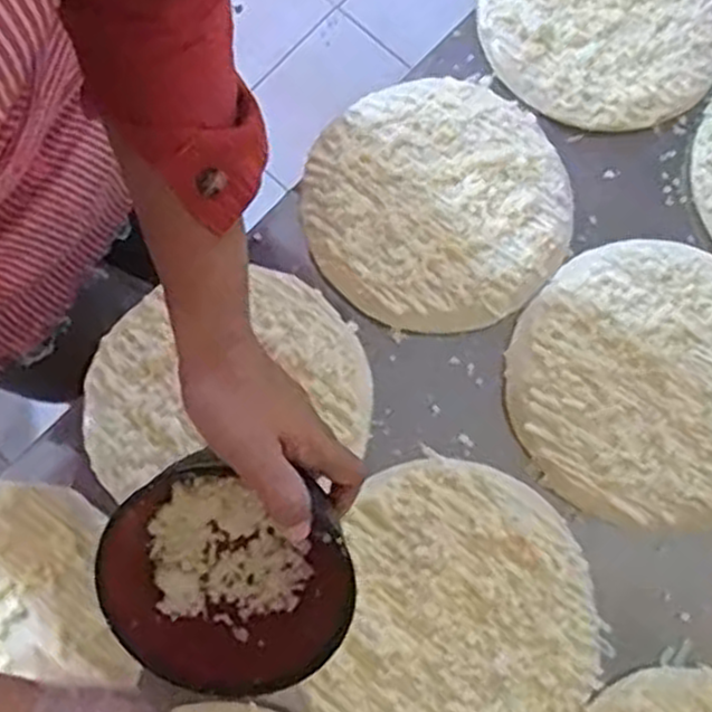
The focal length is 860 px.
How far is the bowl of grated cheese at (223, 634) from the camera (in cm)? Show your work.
Endpoints: (94, 574), (356, 574)
Physical size ~ 15.8 cm
Size in the image = 356 - 94 = 262 px
Depth = focal length * physical size / size in the image = 860 * 15.8 / 262 = 51.9 cm
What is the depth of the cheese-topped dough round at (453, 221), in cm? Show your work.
Endpoints: (299, 205), (574, 205)
Physical size ~ 21.1 cm
Size in the image = 574 - 299 = 275 px
Depth = focal length * physical size / size in the image = 860 * 21.1 / 275 = 66.0 cm
